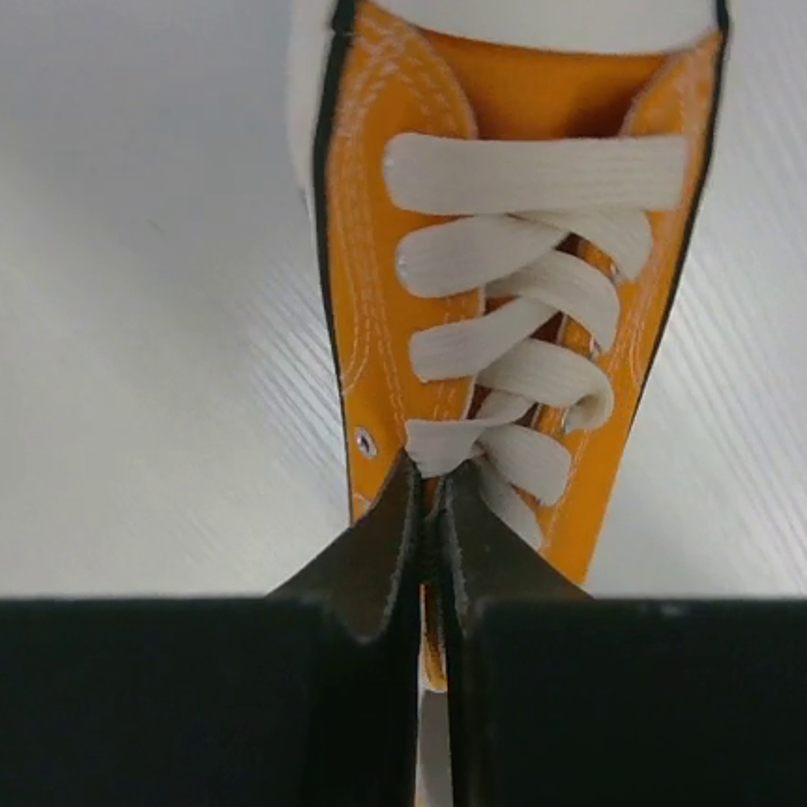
Compared with the fingertips, the orange sneaker sits off to the side by 1.3 centimetres to the right.
Measured along the approach axis, the fingertips are short of the orange sneaker by 3.0 centimetres.
